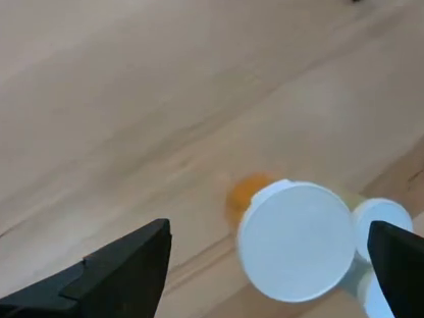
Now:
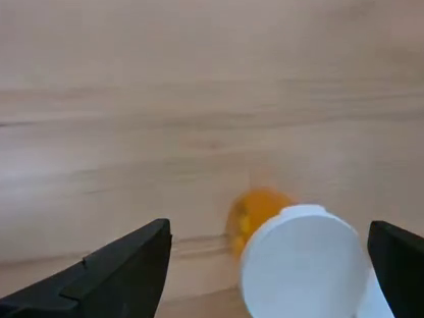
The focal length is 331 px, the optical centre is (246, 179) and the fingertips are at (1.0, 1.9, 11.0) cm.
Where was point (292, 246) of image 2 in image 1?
[278, 222]
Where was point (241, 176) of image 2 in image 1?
[221, 178]
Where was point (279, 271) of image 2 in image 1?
[275, 248]
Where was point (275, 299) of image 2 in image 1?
[277, 271]
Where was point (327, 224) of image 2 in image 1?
[300, 190]
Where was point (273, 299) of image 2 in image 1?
[275, 271]
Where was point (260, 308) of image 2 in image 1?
[266, 283]
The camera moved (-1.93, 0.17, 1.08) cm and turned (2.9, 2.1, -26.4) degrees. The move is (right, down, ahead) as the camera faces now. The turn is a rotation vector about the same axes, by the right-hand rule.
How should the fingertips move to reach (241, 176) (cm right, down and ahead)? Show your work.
In image 1: (221, 178)
Lens distortion: small
Corrected for the turn = (221, 178) rotated by (-2.9, -2.1, 26.4) degrees = (208, 180)
Parallax in x = 208 - 241 = -33 px
Pixels from centre = 208 - 246 = -38 px
Depth = (focal length * move right - pixels from centre * move ahead) / parallax = (331 * (-1.93) - (-38) * 1.08) / (-33) = (-638.83 - (-41.04)) / (-33) = -597.79 / (-33) = 18.1 cm
Right of the camera = (x - centre x) * depth / focal length = (241 - 246) * 18.1 / 331 = -0.3 cm
Down from the camera = (y - centre y) * depth / focal length = (176 - 179) * 18.1 / 331 = -0.2 cm
Offset = (right, down, depth) - fingertips = (-0.3, -0.2, 18.1) - (1.0, 1.9, 11.0) = (-1.3, -2.1, 7.1) cm
Would closing now pinch that exact spot? no
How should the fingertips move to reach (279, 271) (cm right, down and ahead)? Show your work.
In image 1: (275, 248)
Lens distortion: small
Corrected for the turn = (275, 248) rotated by (-2.9, -2.1, 26.4) degrees = (226, 268)
Parallax in x = 226 - 279 = -53 px
Pixels from centre = 226 - 246 = -20 px
Depth = (focal length * move right - pixels from centre * move ahead) / parallax = (331 * (-1.93) - (-20) * 1.08) / (-53) = (-638.83 - (-21.6)) / (-53) = -617.23 / (-53) = 11.6 cm
Right of the camera = (x - centre x) * depth / focal length = (279 - 246) * 11.6 / 331 = 1.2 cm
Down from the camera = (y - centre y) * depth / focal length = (271 - 179) * 11.6 / 331 = 3.2 cm
Offset = (right, down, depth) - fingertips = (1.2, 3.2, 11.6) - (1.0, 1.9, 11.0) = (0.2, 1.3, 0.6) cm
Would closing now pinch that exact spot? maybe
